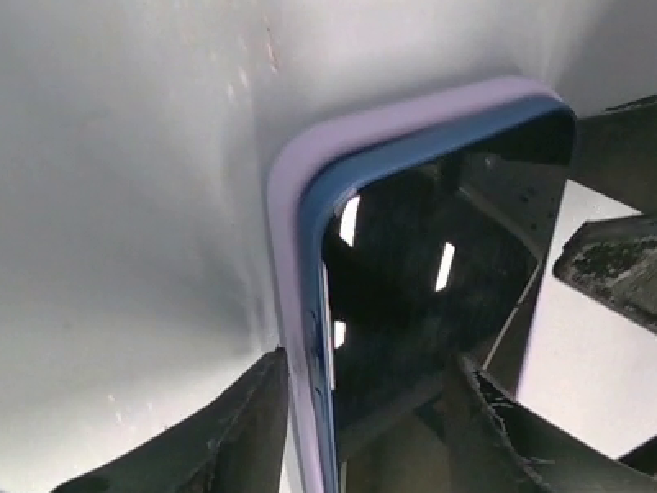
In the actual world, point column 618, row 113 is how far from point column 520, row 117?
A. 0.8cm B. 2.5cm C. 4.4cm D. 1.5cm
C
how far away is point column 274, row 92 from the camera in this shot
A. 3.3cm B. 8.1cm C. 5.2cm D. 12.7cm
D
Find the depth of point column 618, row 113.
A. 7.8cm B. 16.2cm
B
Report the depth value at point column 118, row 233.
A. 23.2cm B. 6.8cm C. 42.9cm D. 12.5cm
D
